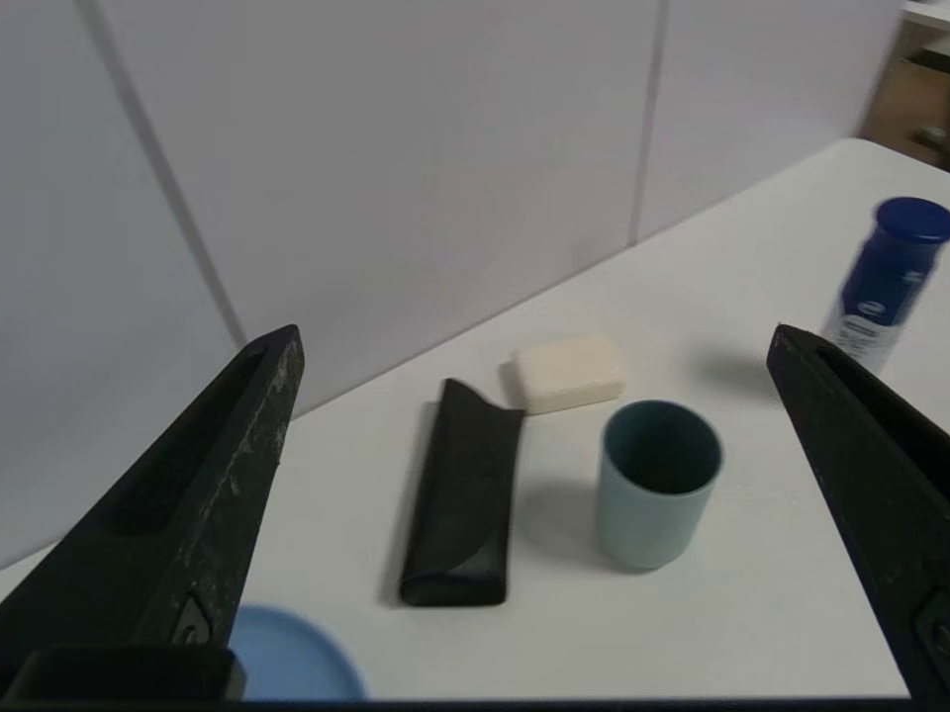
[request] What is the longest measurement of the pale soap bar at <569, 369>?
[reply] 8.7 centimeters.
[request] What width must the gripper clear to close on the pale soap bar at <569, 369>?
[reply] 5.9 centimeters.
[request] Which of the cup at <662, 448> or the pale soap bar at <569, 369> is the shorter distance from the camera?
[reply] The cup.
